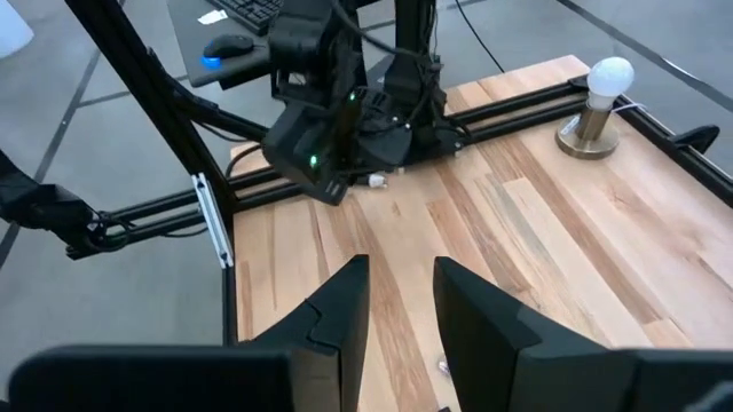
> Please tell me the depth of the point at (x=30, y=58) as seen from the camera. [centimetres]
345.1cm from the camera.
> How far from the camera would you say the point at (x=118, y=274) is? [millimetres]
1758mm, roughly.
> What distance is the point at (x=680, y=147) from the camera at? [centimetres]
Around 58.8cm.
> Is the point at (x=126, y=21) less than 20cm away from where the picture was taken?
nope
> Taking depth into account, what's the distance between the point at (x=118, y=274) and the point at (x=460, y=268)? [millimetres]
approx 2078mm
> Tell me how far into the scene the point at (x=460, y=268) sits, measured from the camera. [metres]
It's about 0.094m away.
